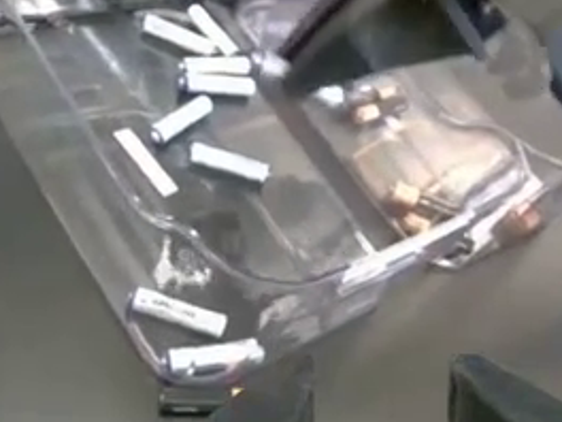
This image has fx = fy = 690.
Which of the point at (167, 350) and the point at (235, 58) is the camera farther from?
the point at (235, 58)
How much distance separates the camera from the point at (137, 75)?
roughly 0.405 metres
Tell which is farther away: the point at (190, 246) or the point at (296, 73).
the point at (190, 246)
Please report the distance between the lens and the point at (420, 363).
roughly 0.349 metres
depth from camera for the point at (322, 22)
roughly 0.284 metres
